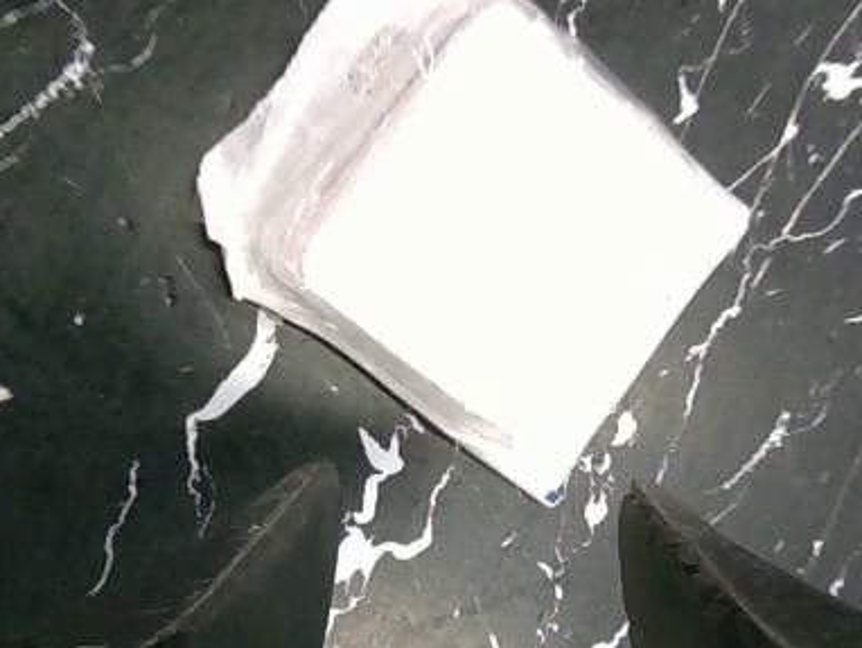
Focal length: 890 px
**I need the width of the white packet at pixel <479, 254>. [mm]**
108

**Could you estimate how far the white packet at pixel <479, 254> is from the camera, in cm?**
20.7

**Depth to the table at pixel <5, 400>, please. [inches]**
7.2

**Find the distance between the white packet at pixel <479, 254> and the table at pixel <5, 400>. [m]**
0.107

